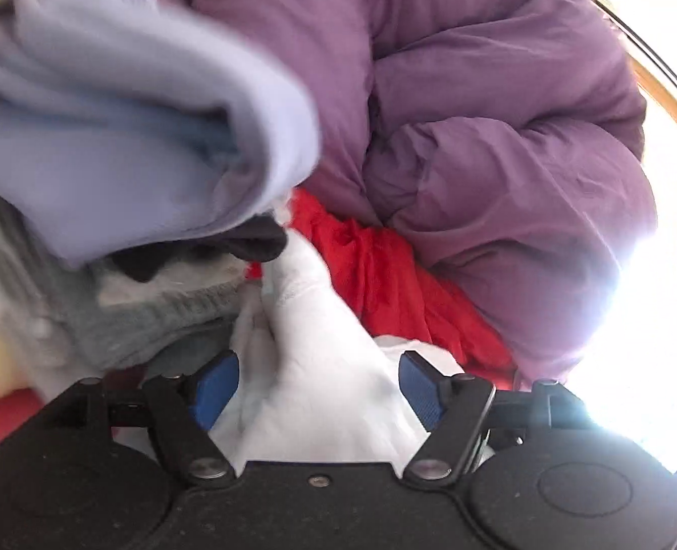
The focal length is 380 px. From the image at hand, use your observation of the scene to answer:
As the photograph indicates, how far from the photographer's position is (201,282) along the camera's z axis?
0.597 ft

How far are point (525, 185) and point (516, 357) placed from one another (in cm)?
20.6

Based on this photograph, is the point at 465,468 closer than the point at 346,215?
Yes

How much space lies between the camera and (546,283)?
372mm

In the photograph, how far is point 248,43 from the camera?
0.995ft

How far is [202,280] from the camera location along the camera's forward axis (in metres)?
0.183

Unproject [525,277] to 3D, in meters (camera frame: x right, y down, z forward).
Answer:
(0.208, 0.003, 0.380)

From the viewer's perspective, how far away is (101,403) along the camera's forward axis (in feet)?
0.240

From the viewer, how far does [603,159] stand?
39.7cm

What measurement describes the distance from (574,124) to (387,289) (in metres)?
0.368

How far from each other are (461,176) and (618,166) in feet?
0.849

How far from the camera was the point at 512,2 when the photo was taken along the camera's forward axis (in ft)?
1.271

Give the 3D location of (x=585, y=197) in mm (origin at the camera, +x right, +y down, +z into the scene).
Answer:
(291, -89, 365)

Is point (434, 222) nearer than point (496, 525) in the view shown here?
No

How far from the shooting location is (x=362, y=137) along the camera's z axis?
1.494 feet

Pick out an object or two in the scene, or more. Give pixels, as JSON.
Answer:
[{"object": "folded white quilted garment", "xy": [312, 349]}, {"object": "lilac folded garment", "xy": [115, 127]}]

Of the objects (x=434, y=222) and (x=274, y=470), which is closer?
(x=274, y=470)

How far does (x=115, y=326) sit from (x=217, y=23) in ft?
1.040
